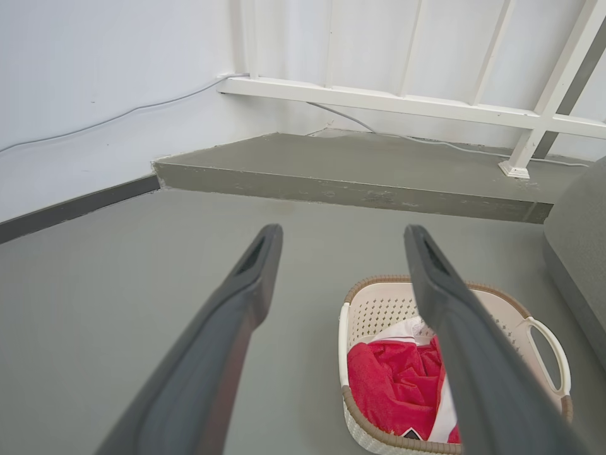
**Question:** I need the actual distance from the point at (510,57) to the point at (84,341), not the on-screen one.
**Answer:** About 124.1 cm.

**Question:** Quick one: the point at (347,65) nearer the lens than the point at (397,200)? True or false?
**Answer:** False.

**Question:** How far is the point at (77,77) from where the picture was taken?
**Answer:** About 59.9 cm.

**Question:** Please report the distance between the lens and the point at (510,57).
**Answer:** About 83.6 cm.

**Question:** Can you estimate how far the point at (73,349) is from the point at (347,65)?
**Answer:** About 93.8 cm.

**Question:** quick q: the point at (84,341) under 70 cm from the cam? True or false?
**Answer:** True.

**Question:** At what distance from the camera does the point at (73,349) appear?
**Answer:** About 51.7 cm.

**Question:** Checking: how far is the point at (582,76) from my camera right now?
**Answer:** About 80.3 cm.

